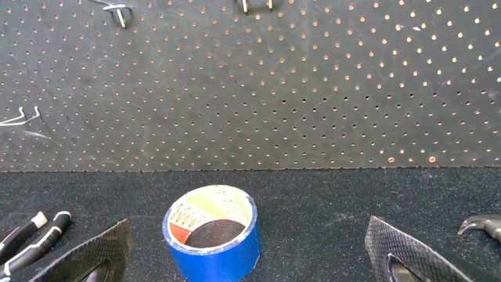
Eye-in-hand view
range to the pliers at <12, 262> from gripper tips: 31.1 centimeters
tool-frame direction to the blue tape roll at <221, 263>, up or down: down
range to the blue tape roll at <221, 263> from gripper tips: 14.1 centimeters
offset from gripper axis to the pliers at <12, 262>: left: 24.8 centimeters and down: 16.1 centimeters
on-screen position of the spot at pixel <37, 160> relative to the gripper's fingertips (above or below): above
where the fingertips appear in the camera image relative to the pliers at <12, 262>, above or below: above
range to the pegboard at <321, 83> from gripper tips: 25.2 centimeters
